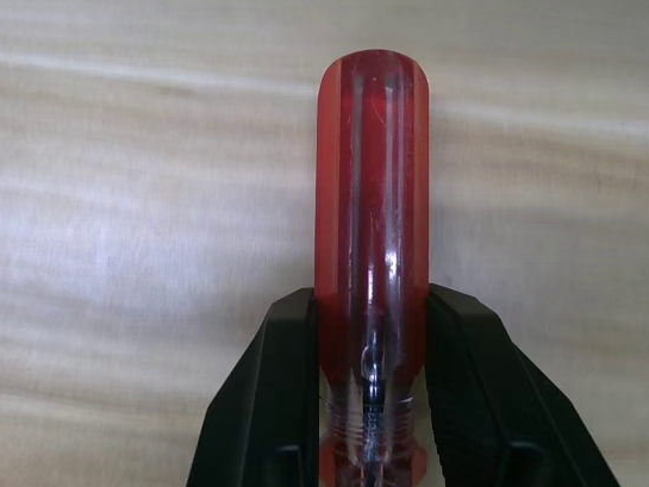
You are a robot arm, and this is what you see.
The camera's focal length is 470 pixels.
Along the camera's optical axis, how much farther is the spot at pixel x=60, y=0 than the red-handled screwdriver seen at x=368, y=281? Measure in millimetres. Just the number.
35

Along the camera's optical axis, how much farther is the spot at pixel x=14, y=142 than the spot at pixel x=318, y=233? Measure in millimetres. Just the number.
22

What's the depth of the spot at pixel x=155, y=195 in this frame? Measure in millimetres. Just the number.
115

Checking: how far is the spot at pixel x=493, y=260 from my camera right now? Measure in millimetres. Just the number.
110

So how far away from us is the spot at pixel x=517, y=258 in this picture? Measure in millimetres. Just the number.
110

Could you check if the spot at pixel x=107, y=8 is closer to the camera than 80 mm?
no

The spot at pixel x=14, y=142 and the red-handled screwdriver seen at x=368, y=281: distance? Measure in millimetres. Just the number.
96

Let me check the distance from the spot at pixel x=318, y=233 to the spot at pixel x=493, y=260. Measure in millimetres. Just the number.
43

